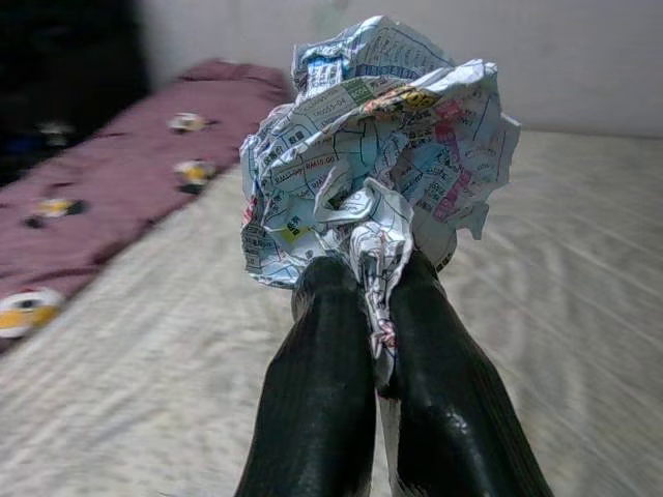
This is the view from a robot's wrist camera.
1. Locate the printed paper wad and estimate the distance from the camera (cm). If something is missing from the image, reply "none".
378,144, 10.4cm
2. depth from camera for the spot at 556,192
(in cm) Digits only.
83.1
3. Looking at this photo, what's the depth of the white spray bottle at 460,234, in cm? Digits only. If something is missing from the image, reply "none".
none
